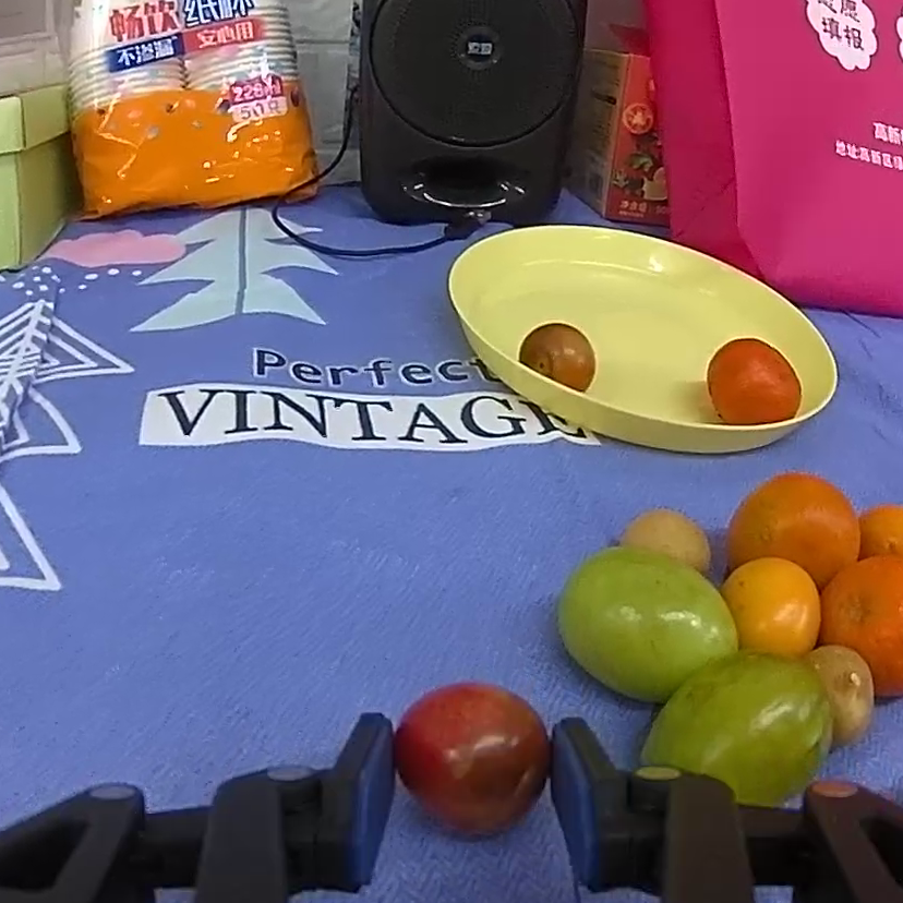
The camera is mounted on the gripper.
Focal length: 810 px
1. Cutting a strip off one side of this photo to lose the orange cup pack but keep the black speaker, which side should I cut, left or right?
Left.
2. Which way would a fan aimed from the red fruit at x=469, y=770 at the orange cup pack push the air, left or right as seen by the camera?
Left.
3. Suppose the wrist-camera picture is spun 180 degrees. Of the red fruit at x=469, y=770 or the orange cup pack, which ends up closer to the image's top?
The red fruit.
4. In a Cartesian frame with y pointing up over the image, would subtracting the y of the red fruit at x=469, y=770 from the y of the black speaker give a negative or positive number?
Positive.
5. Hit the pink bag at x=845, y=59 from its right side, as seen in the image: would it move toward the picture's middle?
Yes.
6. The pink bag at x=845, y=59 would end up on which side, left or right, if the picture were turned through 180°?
Left.
